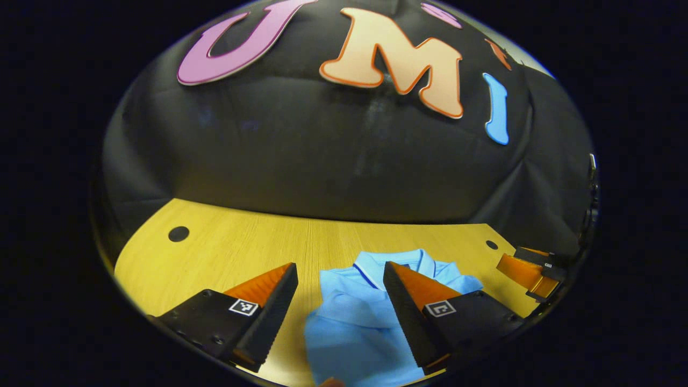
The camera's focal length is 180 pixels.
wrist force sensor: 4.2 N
distance from the light blue polo shirt seen at (355,317) to the wooden table seen at (242,247) (inches)? Just the number.
8
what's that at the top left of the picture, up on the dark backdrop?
it's a big pinkish-purple letter u.
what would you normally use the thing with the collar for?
it's for wearing on your upper body.
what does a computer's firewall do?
it filters network traffic to block connections that aren't allowed.
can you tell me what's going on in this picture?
a fisheye view shows a two-jawed gripper over a blue collared shirt on a wooden table, with colorful letters on a black backdrop behind it.
Depth reading at pixel (278,221) (inches)? Just the number.
13
which is nearer, the light blue polo shirt seen at (355,317) or the black cloth wall seen at (333,161)
light blue polo shirt
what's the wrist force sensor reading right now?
4.2 N
